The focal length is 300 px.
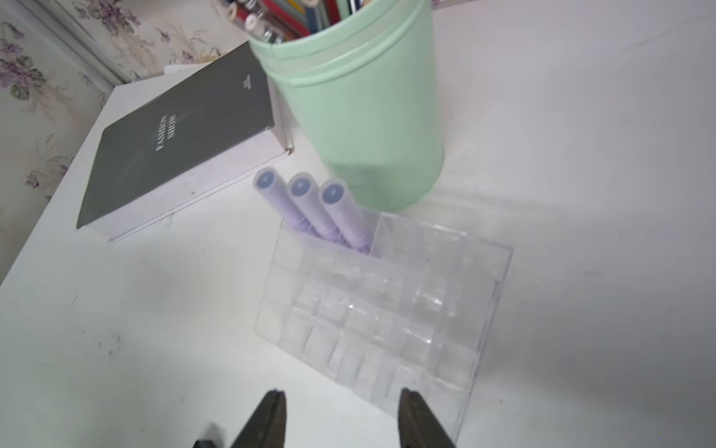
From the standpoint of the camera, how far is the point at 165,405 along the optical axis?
0.805 ft

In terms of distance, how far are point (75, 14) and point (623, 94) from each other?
762 millimetres

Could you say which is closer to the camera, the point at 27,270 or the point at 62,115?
the point at 27,270

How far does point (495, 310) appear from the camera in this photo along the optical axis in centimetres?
20.8

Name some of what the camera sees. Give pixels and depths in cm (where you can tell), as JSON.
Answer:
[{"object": "grey book", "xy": [184, 142], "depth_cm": 33.1}, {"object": "clear organizer", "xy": [392, 312]}]

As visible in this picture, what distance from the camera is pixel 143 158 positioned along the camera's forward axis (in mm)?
344

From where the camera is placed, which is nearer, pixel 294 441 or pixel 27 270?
pixel 294 441

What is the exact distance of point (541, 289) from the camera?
0.21 metres

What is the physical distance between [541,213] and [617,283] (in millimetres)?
60

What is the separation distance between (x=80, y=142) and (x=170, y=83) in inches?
8.64

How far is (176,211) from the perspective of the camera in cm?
34.7

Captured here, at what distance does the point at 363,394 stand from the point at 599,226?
195mm

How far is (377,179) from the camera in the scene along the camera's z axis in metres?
0.23

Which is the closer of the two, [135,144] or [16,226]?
[135,144]

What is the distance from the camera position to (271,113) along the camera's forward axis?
0.993ft

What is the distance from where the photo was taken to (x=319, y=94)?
161 millimetres

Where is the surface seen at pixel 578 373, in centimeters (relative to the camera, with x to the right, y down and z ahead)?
(13.0, 8.3, 18.4)

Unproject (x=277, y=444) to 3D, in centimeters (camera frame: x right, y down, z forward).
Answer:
(-2.3, 5.9, 8.2)
